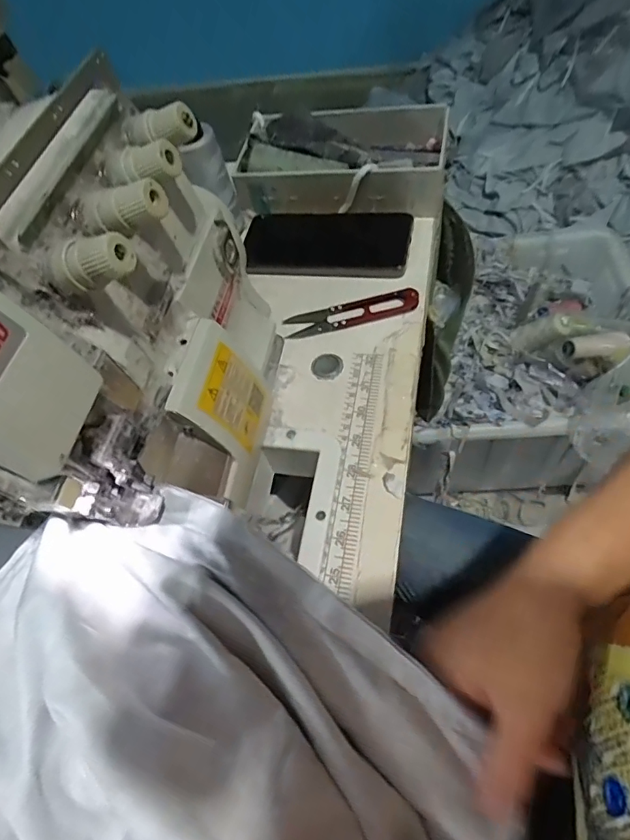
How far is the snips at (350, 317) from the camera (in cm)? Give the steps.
Edges: (282, 325), (418, 293)
Real size ≈ 12.2 cm
Size in pixels = √((418 - 282)² + (325 - 293)²) = 140 px
Focal length ≈ 480 px
Distance from the camera = focal length × real size / size in pixels = 480 × 12.2 / 140 = 41.8 cm
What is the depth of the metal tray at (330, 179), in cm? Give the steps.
Edges: (238, 155), (444, 161)
Real size ≈ 21.6 cm
Size in pixels = √((444 - 238)² + (161 - 155)²) = 206 px
Distance from the camera = focal length × real size / size in pixels = 480 × 21.6 / 206 = 50.3 cm
